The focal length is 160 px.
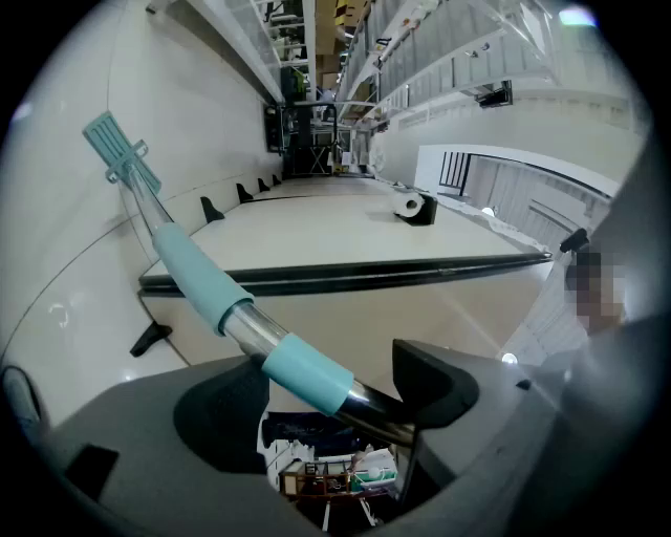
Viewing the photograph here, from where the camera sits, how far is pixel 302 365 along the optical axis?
0.251 ft

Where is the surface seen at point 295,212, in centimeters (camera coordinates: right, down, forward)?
(-19.6, -26.8, 72.7)

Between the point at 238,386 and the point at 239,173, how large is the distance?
144.0 cm

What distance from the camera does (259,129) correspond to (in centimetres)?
128.4

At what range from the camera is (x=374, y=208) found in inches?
30.60

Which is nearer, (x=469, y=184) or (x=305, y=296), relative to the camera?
(x=305, y=296)

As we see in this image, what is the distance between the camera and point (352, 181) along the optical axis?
191.0cm

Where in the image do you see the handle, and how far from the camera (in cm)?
(200, 277), 8.8 cm

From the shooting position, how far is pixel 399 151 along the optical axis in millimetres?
3007

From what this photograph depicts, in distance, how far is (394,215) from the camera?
0.67 m

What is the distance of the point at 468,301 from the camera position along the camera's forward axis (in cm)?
38.0

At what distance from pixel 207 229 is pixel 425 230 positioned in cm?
94.0

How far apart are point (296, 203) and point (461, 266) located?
86.4 cm

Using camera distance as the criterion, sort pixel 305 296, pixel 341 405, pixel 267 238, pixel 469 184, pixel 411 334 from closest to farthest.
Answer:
pixel 341 405
pixel 305 296
pixel 411 334
pixel 267 238
pixel 469 184

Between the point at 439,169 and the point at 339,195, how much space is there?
2.95 m

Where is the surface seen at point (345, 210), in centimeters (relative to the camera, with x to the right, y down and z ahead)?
(4.7, -27.7, 73.5)

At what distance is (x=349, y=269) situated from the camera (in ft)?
1.18

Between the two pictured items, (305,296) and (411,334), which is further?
(411,334)
